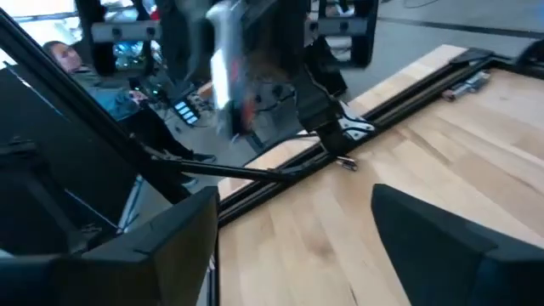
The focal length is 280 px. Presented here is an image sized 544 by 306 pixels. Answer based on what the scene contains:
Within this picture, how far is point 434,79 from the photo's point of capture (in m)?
0.641

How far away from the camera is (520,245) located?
64 millimetres

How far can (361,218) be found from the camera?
48.4cm

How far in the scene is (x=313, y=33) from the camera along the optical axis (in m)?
0.187

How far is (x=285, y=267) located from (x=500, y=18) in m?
2.830

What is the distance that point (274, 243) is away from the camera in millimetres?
547

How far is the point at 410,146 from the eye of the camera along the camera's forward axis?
0.549 meters

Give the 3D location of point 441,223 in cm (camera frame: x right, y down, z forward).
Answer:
(4.6, 1.9, 7.4)

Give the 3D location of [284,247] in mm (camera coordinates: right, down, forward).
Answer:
(26, 181, 528)

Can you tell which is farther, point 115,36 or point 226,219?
point 226,219

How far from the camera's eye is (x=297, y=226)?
550 mm

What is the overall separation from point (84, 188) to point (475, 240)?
3.261 m

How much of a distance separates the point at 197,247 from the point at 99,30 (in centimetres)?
15.6

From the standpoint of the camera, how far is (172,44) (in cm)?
16.3

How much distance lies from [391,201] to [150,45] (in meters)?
0.176

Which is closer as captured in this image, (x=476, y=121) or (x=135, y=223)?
(x=476, y=121)

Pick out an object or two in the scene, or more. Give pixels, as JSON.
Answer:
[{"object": "held battery", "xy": [223, 59]}]

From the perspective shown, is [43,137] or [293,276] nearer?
[293,276]
